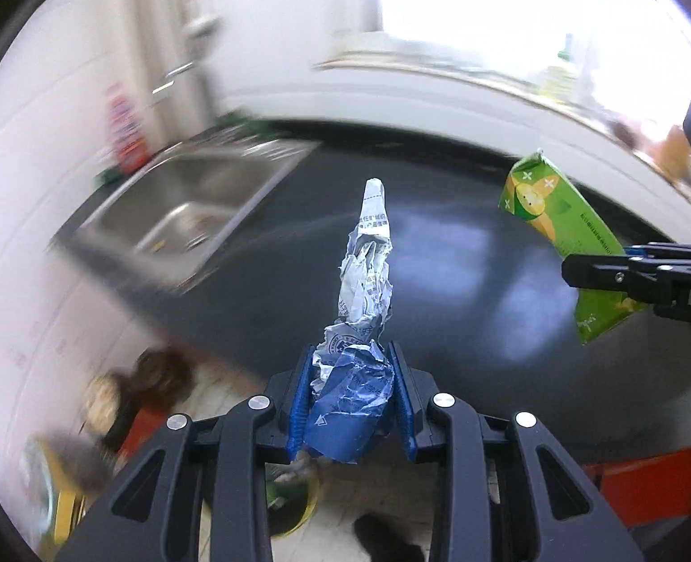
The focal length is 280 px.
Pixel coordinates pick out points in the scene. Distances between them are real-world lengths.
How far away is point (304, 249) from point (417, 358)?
0.188 metres

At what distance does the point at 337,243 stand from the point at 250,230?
128 mm

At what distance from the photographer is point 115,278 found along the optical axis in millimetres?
326

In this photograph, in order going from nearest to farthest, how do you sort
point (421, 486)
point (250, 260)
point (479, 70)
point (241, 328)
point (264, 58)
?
point (241, 328) < point (250, 260) < point (479, 70) < point (264, 58) < point (421, 486)

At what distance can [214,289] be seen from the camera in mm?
306

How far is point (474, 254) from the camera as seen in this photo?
0.327 m

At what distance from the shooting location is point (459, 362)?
0.242 m

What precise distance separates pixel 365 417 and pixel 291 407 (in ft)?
0.079

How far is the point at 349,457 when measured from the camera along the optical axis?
76 mm

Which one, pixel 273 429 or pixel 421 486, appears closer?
pixel 273 429

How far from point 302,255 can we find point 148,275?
0.768 feet

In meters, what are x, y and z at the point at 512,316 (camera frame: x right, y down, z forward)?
(0.188, 0.040, 0.268)

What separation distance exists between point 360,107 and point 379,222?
19.19 inches

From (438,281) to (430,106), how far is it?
14.43 inches

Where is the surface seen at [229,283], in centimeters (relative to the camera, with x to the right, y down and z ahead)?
(-13.9, 0.3, 31.0)

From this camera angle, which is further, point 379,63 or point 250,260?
point 379,63

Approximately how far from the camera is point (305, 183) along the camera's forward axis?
1.418 feet

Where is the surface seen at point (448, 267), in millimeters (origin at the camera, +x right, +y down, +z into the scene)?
(123, -16, 313)

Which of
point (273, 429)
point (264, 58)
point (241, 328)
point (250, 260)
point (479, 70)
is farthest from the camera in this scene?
point (264, 58)

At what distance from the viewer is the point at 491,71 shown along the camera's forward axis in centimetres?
38.0

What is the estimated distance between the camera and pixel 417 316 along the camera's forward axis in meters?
0.275

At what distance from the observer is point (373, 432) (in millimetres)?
81
